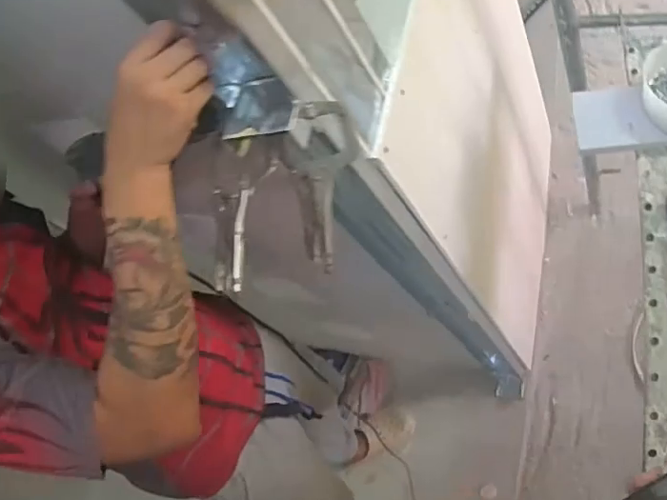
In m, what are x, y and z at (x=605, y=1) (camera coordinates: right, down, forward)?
(0.938, -0.903, 1.789)

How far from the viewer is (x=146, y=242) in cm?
48.3

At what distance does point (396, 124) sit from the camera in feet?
2.219

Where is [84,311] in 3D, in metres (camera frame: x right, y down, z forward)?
(-0.332, 0.078, 0.725)

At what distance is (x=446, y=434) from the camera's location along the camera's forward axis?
1.517m

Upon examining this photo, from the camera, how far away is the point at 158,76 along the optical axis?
1.413 feet

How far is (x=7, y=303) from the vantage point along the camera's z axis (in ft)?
1.985

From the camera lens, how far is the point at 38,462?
0.533 m

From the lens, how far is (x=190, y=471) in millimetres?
799

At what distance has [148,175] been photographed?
46.8 centimetres

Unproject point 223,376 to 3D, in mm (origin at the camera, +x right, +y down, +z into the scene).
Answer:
(-160, 178, 816)

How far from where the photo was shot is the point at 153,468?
778mm
